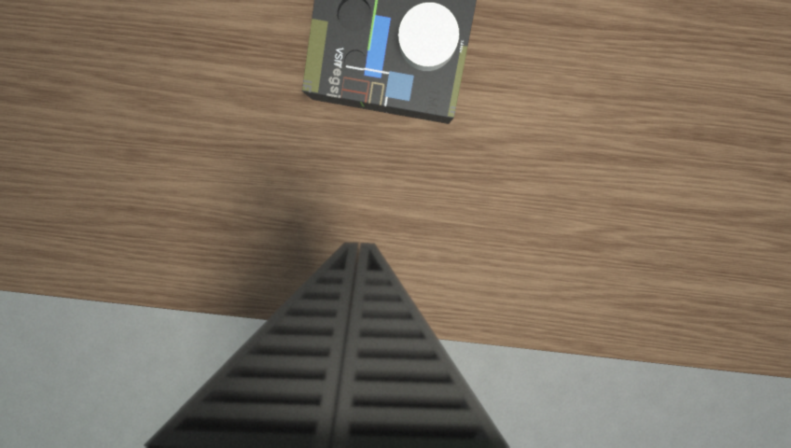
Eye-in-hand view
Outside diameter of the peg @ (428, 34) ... 5.4 cm
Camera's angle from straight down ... 8°
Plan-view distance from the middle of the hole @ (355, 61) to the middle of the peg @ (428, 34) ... 7.2 cm
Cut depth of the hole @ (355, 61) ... 0.3 cm
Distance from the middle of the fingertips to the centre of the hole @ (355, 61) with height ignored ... 14.0 cm
